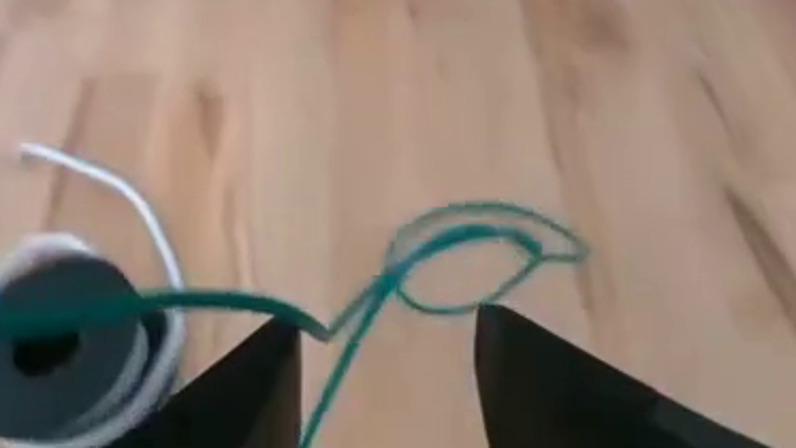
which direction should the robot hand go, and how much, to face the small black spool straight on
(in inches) 4.2 inches to the left, 2.8 inches down
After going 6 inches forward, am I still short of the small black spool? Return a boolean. False
